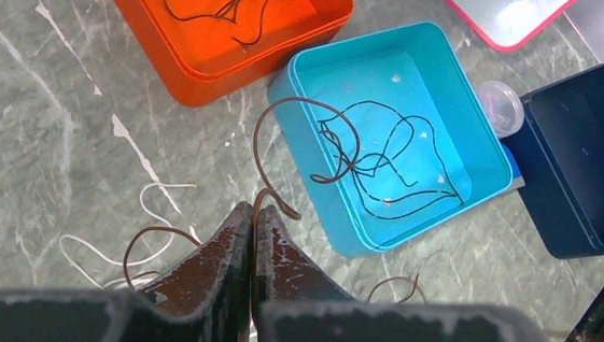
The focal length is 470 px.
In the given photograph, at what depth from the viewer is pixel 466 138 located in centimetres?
49.1

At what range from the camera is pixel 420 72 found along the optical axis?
51.5 centimetres

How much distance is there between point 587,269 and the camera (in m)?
0.55

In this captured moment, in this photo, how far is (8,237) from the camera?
0.33 meters

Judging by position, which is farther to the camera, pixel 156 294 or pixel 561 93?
pixel 561 93

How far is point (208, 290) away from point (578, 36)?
0.73 meters

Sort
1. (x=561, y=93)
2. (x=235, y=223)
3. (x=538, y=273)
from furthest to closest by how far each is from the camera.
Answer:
(x=561, y=93) > (x=538, y=273) > (x=235, y=223)

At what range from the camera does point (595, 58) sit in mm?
660

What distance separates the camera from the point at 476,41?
1.878ft

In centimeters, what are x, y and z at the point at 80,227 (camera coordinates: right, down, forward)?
(-16.9, 4.3, 34.6)

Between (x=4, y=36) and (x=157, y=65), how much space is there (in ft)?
0.40

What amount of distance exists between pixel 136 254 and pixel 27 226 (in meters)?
0.08

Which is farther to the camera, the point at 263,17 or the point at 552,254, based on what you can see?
the point at 552,254

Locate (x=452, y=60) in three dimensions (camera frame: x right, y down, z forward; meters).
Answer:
(0.150, -0.111, 0.469)

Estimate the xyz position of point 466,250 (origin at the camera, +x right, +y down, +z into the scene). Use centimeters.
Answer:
(16.7, 8.0, 48.4)

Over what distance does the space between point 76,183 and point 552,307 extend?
0.49m

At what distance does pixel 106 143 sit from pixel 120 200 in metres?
0.05

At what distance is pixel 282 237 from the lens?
113 mm

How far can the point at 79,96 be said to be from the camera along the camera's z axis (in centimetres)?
37.0

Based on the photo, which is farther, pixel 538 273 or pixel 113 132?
pixel 538 273

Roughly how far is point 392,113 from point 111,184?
0.28 metres

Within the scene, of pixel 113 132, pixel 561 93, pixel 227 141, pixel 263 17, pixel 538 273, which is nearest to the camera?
pixel 113 132

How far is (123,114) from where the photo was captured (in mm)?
381
